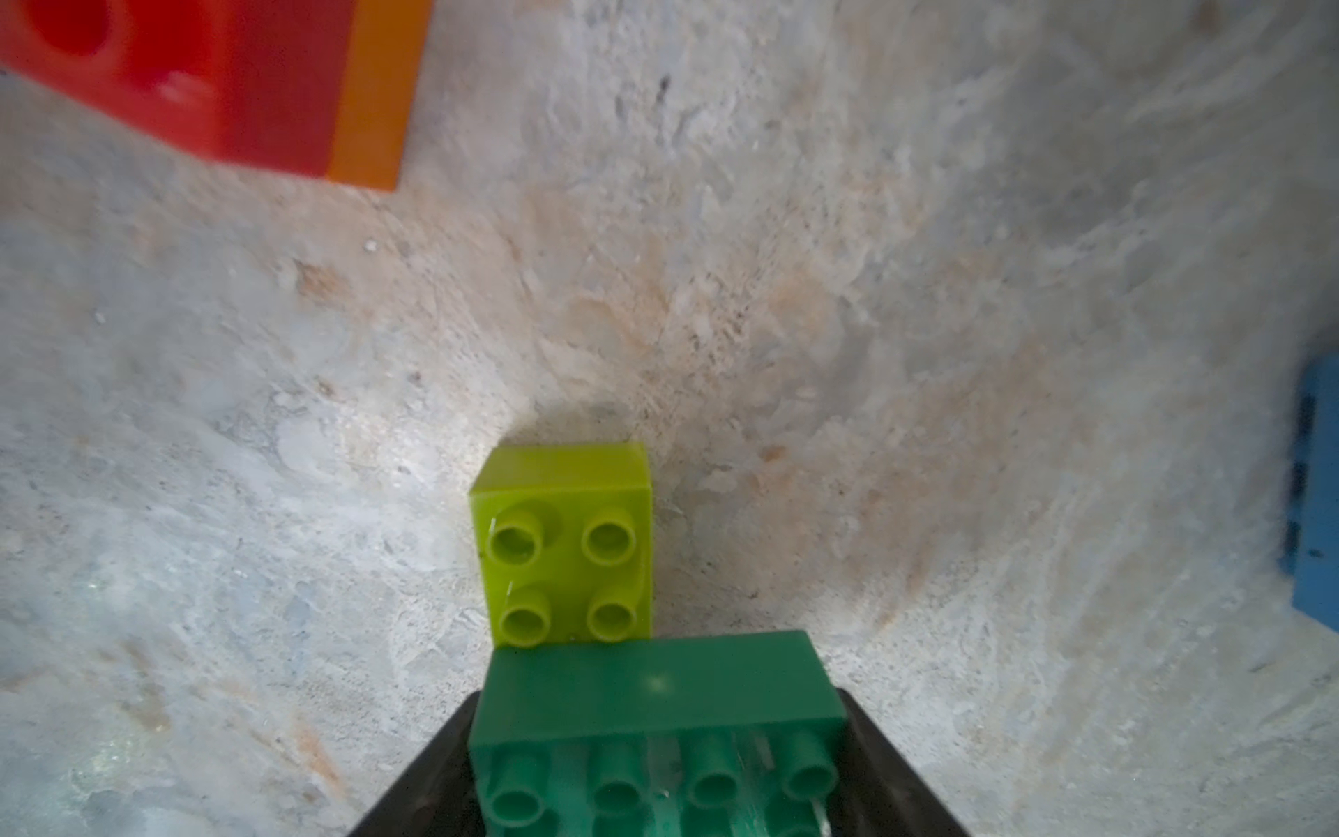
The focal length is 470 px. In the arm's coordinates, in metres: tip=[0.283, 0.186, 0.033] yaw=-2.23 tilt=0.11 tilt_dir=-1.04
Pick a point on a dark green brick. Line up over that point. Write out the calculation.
Dark green brick: at (656, 696)
Where the gripper would land: (648, 620)
Error right in the picture ≈ 0.001 m
Error up in the picture ≈ 0.016 m (as if seen from straight overhead; perspective puts the point's pixel below the landing spot)
Picture right, in the arm's axes = (cos(yaw), sin(yaw)) = (cos(-2.23), sin(-2.23)) = (-0.612, -0.790)
Picture up, in the arm's axes = (-sin(yaw), cos(yaw)) = (0.790, -0.612)
Move = error right × picture right + error up × picture up = 0.001 × (-0.612, -0.790) + 0.016 × (0.790, -0.612) = (0.012, -0.011) m
Target = tip + move = (0.283, 0.186) + (0.012, -0.011) = (0.295, 0.175) m
Distance to move = √(0.012² + (-0.011)²) = 0.016 m
Lined up to begin with (within 0.02 m)? 0.016 < 0.02, so yes
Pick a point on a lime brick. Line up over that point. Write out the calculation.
Lime brick: at (565, 536)
Where the gripper would land: (648, 620)
Error right in the picture ≈ -0.015 m
Error up in the picture ≈ 0.037 m
Picture right, in the arm's axes = (cos(yaw), sin(yaw)) = (cos(-2.23), sin(-2.23)) = (-0.612, -0.790)
Picture up, in the arm's axes = (-sin(yaw), cos(yaw)) = (0.790, -0.612)
Move = error right × picture right + error up × picture up = -0.015 × (-0.612, -0.790) + 0.037 × (0.790, -0.612) = (0.038, -0.011) m
Target = tip + move = (0.283, 0.186) + (0.038, -0.011) = (0.321, 0.175) m
Distance to move = √(0.038² + (-0.011)²) = 0.040 m
Lined up to begin with (within 0.02 m)? 0.040 ≥ 0.02, so no
